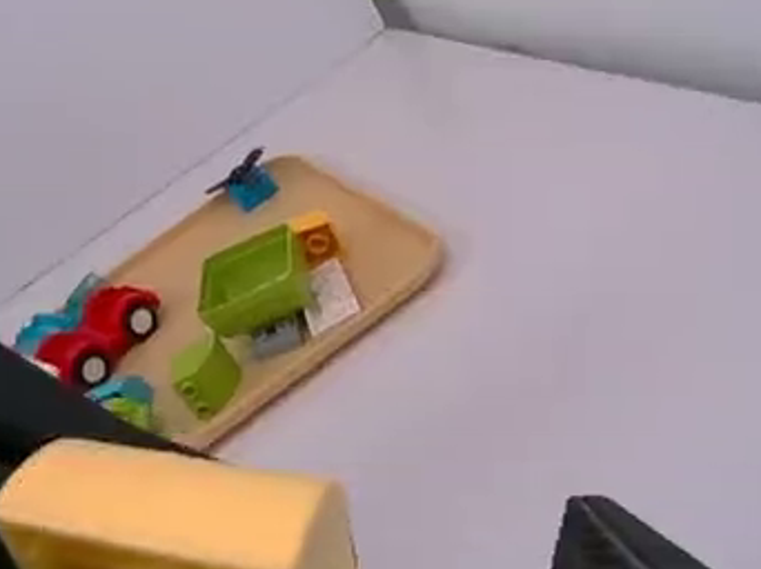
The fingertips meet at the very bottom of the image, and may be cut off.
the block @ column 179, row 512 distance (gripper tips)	0.014 meters
